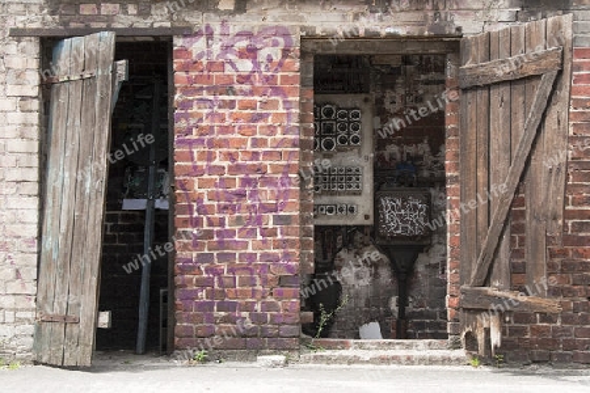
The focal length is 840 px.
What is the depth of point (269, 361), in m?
6.32
